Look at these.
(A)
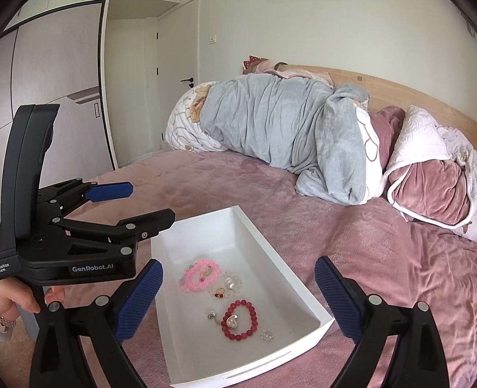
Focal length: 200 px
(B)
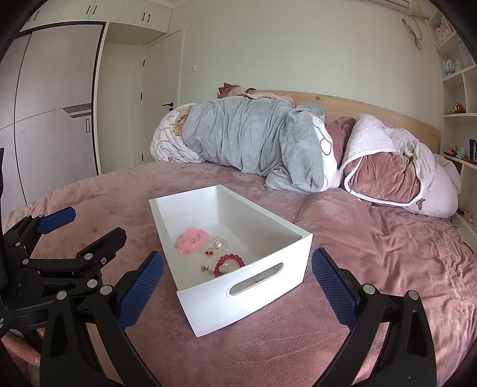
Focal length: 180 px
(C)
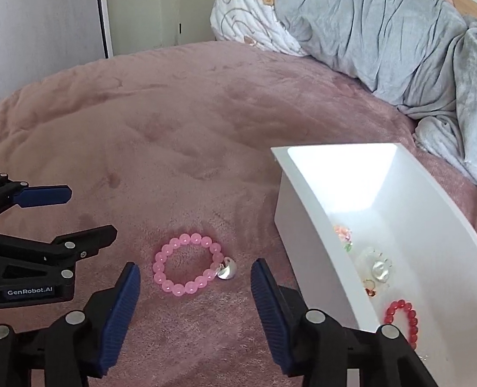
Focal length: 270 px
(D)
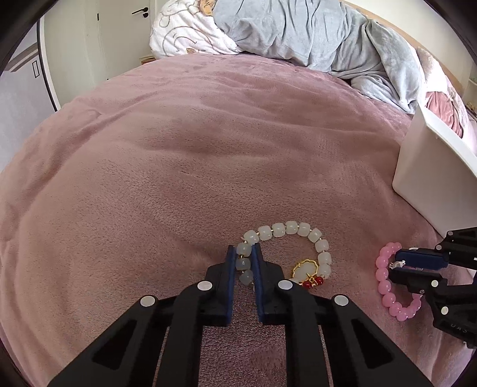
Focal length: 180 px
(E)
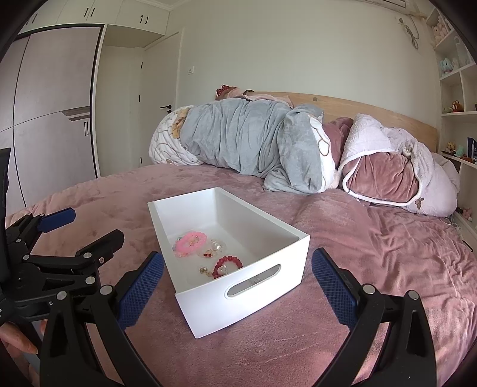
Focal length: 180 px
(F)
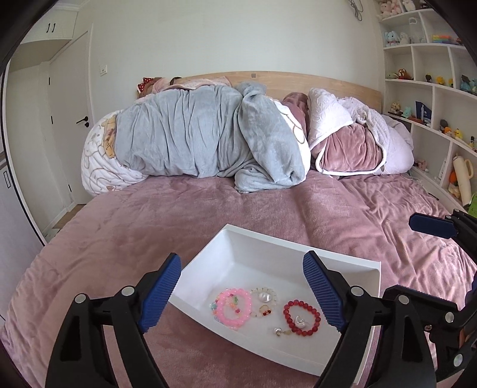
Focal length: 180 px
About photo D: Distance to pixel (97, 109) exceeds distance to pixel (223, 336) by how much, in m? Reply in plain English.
Estimated 0.120 m.
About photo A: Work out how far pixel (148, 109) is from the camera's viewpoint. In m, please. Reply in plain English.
Pixel (148, 109) sits about 2.281 m away.
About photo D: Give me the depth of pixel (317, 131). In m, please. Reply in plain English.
Its depth is about 0.227 m.
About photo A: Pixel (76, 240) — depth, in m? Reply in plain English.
Roughly 0.086 m.
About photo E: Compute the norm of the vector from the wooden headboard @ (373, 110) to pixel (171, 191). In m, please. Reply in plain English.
That's roughly 1.372 m.
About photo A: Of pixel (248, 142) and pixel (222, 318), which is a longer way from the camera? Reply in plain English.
Pixel (248, 142), it's more distant.
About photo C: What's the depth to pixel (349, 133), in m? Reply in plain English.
Somewhere near 0.498 m.
